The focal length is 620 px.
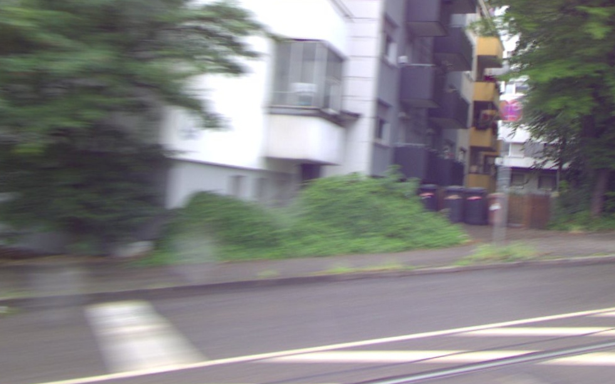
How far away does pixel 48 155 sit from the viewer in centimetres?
1031

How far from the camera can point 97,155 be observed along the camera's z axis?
35.1 feet

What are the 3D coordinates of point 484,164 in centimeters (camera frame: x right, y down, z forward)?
(1339, -201, 4536)

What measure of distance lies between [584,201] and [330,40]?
30.7 ft

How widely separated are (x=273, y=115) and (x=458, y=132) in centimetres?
2202

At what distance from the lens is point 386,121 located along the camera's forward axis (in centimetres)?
2170

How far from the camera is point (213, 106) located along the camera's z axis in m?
12.8

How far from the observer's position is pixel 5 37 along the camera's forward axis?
979 cm

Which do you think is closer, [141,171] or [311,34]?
[141,171]

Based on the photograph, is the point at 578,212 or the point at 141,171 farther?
the point at 578,212

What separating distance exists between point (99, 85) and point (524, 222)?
12.3 metres

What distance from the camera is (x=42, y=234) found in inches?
505

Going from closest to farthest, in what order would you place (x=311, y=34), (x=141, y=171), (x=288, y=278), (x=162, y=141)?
(x=288, y=278) < (x=162, y=141) < (x=141, y=171) < (x=311, y=34)

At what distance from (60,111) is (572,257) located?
369 inches

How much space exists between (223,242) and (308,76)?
7.45 meters

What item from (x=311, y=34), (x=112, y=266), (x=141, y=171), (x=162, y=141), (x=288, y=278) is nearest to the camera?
(x=288, y=278)

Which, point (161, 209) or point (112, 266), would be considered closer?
point (112, 266)

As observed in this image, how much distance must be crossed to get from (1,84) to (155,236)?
3452 mm

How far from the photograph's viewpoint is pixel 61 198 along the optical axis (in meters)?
10.2

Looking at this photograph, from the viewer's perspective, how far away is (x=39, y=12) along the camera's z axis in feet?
29.4

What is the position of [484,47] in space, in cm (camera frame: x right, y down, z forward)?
(1102, -863, 3715)

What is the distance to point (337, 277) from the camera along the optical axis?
31.7 feet

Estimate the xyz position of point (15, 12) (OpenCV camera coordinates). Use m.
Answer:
(-3.75, -2.25, 8.42)
